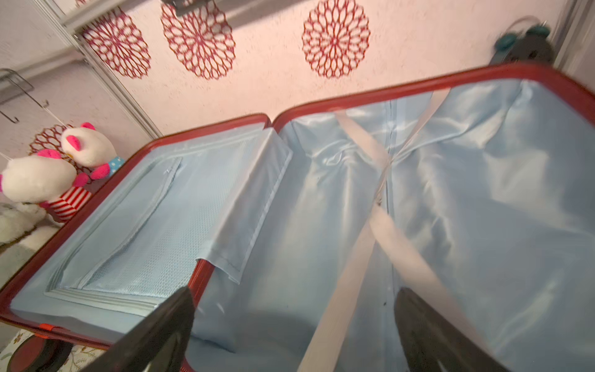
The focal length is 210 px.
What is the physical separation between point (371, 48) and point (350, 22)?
0.253 ft

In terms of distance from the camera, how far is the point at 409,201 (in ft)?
1.14

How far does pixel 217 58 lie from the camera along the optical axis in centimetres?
60.3

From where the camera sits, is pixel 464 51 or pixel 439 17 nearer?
pixel 439 17

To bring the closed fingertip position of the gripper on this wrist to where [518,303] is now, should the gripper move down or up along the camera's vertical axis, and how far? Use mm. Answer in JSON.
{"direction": "down", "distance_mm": 71}

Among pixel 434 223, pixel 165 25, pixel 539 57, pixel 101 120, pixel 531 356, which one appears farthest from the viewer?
pixel 101 120

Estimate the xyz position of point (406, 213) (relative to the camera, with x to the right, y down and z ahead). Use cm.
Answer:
(18.0, 4.6, 33.6)

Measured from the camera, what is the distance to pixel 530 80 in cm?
30.1

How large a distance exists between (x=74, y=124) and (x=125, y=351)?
842 millimetres

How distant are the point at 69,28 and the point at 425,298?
3.350 feet

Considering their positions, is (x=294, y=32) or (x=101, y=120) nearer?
(x=294, y=32)

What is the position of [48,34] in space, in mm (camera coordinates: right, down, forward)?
(-699, -390, 589)

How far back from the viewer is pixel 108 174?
0.62 m

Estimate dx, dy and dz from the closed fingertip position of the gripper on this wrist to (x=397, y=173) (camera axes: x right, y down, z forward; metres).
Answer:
(0.192, -0.067, 0.295)

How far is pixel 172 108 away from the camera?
0.75m

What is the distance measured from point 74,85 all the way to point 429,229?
0.98 m

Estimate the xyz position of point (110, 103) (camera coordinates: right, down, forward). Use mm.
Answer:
(-619, -249, 699)

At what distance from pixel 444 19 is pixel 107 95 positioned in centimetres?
98.3

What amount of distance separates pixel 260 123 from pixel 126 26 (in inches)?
20.22

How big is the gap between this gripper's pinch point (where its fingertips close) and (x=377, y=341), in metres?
0.22

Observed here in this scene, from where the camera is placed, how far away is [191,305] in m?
0.10

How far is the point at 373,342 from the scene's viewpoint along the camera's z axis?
0.807ft

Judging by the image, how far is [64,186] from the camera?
1.743 feet

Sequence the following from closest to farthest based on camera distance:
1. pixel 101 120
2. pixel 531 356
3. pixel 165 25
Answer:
pixel 531 356, pixel 165 25, pixel 101 120

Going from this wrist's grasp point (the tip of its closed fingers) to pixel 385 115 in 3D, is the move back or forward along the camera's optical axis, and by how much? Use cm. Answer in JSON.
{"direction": "forward", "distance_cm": 29.4}

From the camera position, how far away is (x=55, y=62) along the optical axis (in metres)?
0.59

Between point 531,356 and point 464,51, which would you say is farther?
point 464,51
